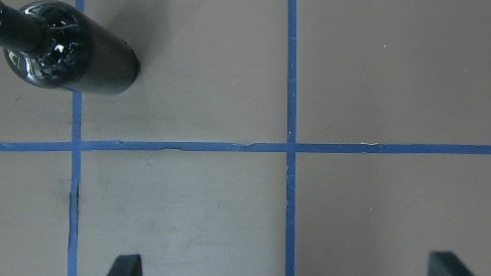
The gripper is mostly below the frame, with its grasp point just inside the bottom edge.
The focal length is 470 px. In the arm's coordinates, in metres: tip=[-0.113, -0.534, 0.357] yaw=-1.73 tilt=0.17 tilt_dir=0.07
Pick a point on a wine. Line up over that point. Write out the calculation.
Wine: at (63, 50)
Going straight down, the gripper lands at: (270, 169)
Error right in the image ≈ -0.159 m
Error up in the image ≈ 0.105 m
Image right, in the arm's axes = (cos(yaw), sin(yaw)) = (cos(-1.73), sin(-1.73)) = (-0.159, -0.987)
Image up, in the arm's axes = (-sin(yaw), cos(yaw)) = (0.987, -0.159)
Move = error right * image right + error up * image up = -0.159 * (-0.159, -0.987) + 0.105 * (0.987, -0.159) = (0.129, 0.140) m
Target = tip + move = (-0.113, -0.534) + (0.129, 0.140) = (0.016, -0.394) m
Length of the move = sqrt(0.129^2 + 0.140^2) = 0.190 m
Lined up before the move (within 0.02 m)? 0.190 >= 0.02, so no
